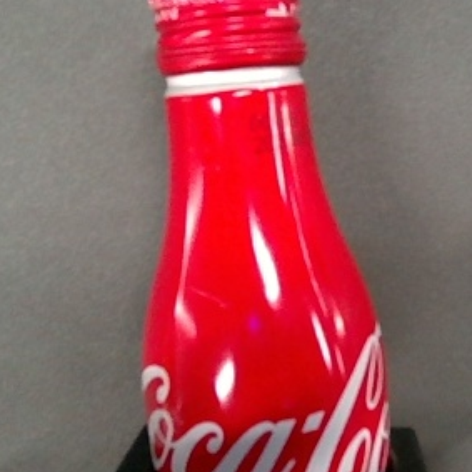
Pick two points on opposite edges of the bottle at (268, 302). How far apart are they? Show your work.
Actual size ≈ 4.2 cm
Opposite edges: (149, 312), (367, 295)
Size in the image = sqrt((367 - 149)^2 + (312 - 295)^2) = 219 px
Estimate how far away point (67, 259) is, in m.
0.15
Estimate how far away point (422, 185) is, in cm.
15.3
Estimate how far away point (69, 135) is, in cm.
14.5
